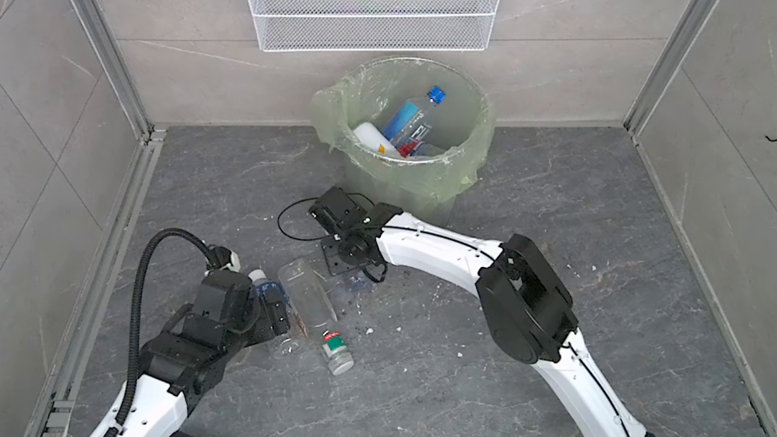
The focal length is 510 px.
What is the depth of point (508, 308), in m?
0.573
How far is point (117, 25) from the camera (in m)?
1.053
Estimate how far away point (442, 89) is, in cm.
96.3
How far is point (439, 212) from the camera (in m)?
0.965
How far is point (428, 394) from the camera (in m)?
0.847
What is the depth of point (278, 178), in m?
1.134
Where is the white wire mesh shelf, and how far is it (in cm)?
(294, 10), 95.2 cm
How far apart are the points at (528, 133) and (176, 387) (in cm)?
93.8
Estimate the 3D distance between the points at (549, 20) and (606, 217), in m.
0.423
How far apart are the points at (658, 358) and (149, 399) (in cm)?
81.6
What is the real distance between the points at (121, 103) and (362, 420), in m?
0.849
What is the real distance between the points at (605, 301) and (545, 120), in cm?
47.1
